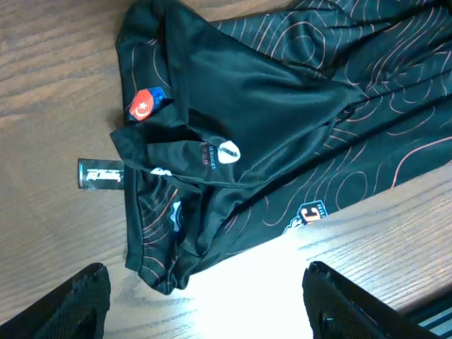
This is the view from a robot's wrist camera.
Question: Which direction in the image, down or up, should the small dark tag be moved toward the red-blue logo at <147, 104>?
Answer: up

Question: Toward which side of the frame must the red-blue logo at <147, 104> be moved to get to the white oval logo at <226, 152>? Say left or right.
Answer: right

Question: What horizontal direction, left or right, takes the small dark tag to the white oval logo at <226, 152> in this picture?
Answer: right

